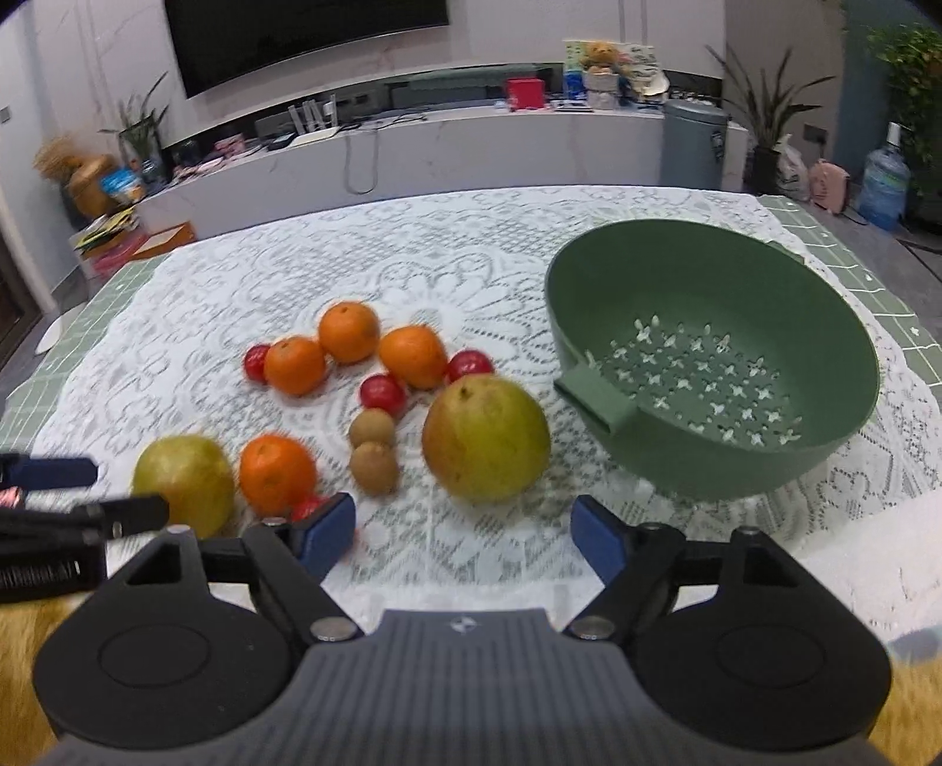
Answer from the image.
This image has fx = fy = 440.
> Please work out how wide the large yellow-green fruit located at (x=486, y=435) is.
Roughly 58 millimeters
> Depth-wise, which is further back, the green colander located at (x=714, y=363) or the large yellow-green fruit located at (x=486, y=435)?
The green colander
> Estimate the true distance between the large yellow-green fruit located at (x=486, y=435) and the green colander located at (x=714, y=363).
Roughly 198 millimeters
